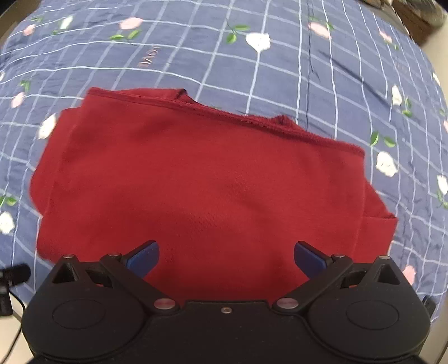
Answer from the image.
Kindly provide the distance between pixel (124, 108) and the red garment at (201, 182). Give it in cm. 14.4
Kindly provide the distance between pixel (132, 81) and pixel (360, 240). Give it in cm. 40.0
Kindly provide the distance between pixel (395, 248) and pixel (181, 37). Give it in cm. 51.5
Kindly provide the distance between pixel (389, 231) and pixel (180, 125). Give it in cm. 31.8
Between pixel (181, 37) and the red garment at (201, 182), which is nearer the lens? red garment at (201, 182)
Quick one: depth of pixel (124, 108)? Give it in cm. 23.4
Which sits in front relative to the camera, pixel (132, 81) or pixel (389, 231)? pixel (389, 231)
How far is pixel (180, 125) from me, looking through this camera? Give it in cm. 24.5
